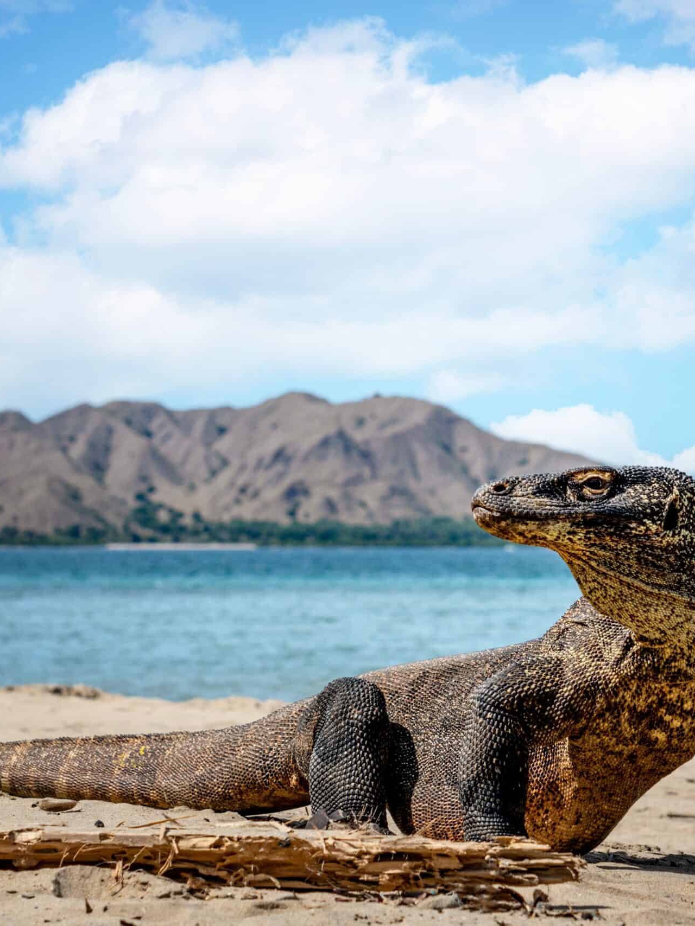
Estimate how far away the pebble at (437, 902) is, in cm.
378.9
